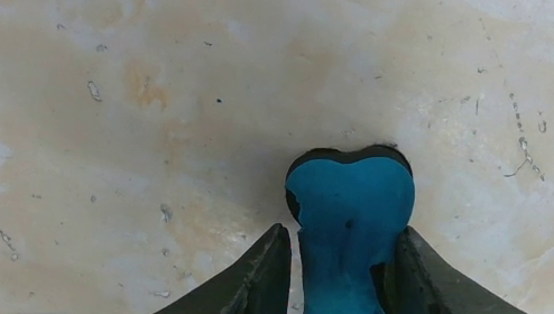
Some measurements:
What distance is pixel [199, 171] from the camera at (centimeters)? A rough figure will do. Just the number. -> 16
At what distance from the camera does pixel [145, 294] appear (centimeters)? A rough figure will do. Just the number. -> 17
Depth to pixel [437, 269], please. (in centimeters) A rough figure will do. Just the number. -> 10
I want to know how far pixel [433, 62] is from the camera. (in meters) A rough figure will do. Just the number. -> 0.14
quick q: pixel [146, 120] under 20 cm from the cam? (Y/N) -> Y
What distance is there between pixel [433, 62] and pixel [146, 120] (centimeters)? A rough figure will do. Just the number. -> 9
